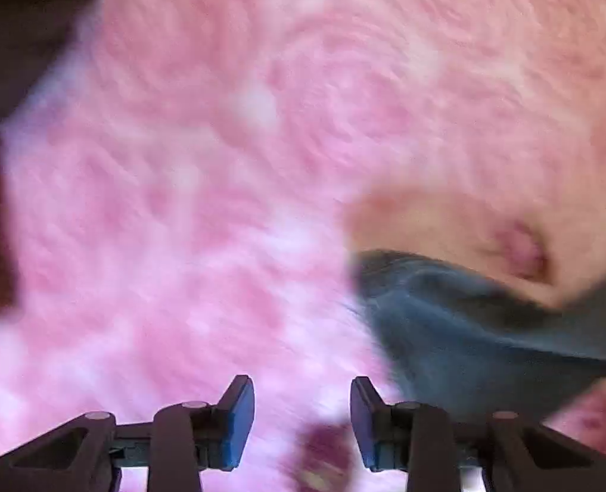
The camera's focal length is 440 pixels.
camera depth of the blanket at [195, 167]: 7.7 inches
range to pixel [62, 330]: 7.3 inches
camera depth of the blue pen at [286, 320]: blue pen not found
